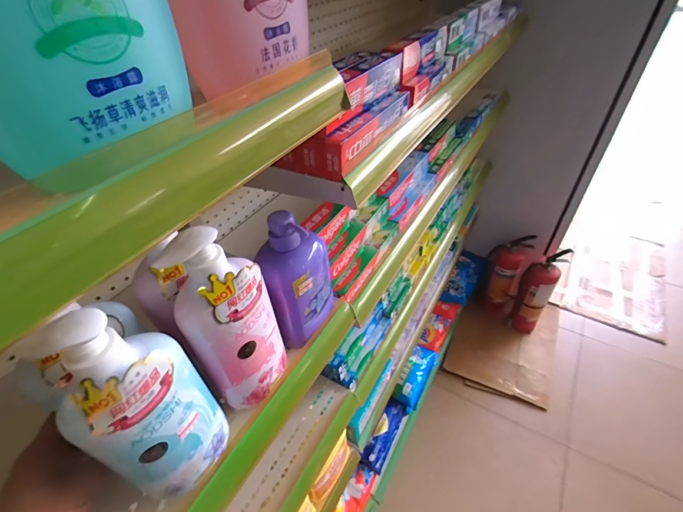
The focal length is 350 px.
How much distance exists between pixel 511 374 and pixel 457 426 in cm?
36.3

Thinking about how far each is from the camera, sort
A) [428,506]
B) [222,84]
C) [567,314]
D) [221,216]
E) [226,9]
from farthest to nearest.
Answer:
1. [567,314]
2. [428,506]
3. [221,216]
4. [222,84]
5. [226,9]

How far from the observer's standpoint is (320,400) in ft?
2.351

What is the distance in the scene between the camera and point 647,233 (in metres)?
2.086

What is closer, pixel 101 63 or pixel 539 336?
pixel 101 63

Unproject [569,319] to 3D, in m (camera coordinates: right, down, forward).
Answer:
(1.182, 0.331, 1.796)

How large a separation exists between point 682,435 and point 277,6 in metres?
2.274

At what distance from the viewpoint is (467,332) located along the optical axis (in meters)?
1.715

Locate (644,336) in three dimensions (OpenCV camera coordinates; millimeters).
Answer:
(1456, 386, 1667)

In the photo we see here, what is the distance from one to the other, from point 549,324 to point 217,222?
1769 mm

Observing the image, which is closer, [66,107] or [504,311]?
[66,107]

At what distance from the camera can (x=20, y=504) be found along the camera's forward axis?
0.281 metres

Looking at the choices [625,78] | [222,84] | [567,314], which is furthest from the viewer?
[567,314]

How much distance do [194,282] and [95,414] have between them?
115mm

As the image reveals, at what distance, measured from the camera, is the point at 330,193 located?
1.385 ft

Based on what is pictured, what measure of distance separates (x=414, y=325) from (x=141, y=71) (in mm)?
1126

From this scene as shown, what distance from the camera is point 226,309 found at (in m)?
0.309

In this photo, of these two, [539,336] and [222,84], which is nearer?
[222,84]

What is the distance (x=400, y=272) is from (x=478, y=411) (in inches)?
39.01

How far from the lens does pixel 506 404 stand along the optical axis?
152.7 cm

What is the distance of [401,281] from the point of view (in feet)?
2.980

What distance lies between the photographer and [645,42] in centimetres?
160.4

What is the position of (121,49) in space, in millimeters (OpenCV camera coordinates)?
(-105, -98, 165)
